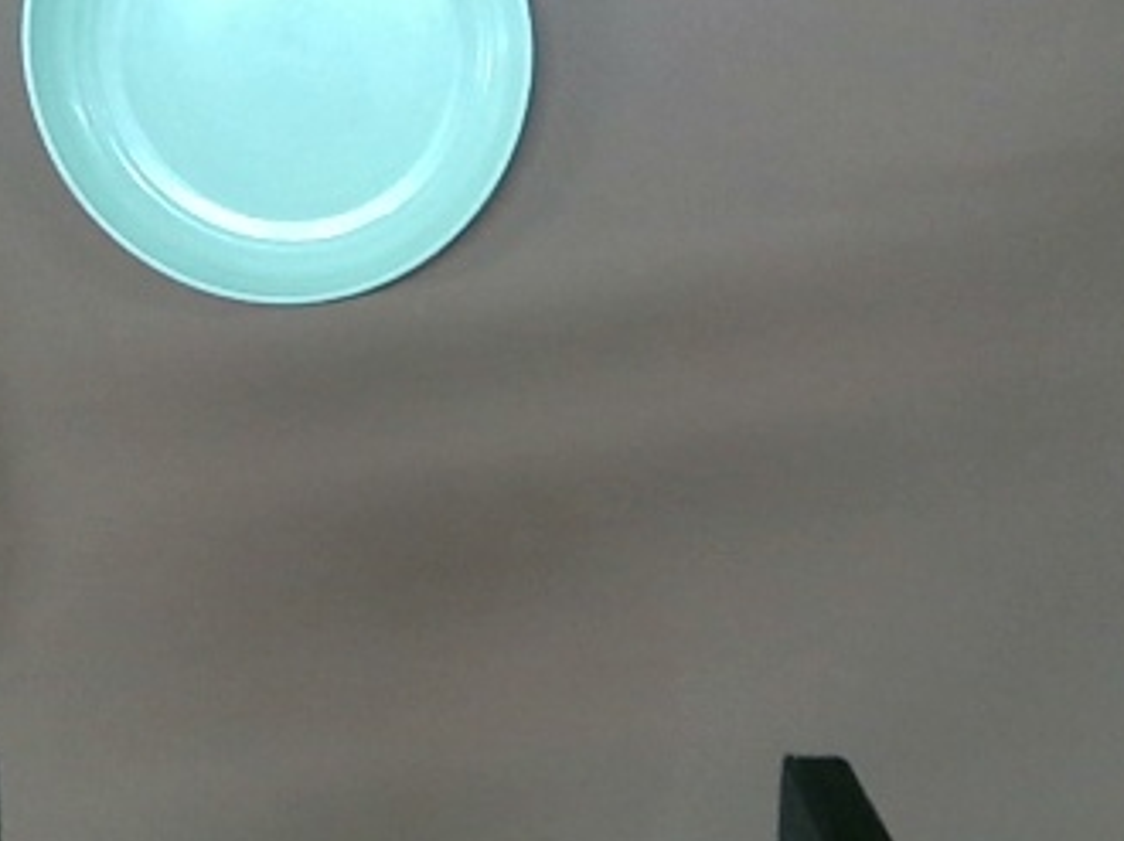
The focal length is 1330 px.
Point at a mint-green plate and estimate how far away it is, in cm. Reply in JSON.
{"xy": [274, 32], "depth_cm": 53.2}
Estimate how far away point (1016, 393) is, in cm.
56.5
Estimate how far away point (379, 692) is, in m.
0.596
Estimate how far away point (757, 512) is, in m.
0.577
